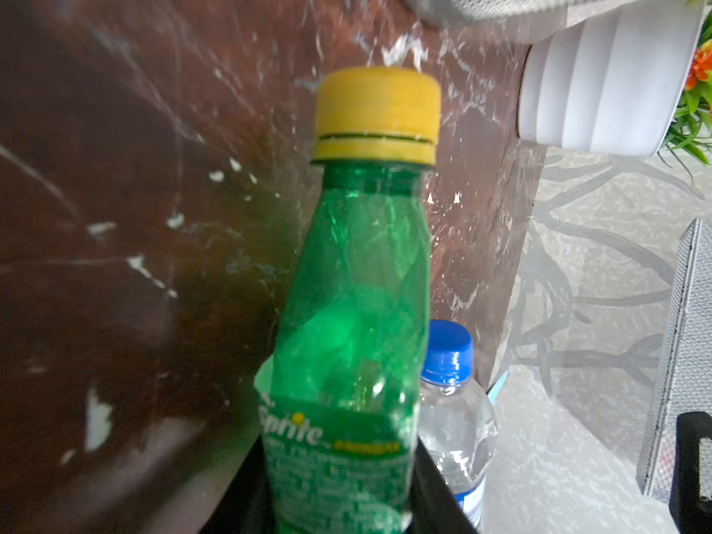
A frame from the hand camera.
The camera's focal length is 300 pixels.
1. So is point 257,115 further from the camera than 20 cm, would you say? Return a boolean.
false
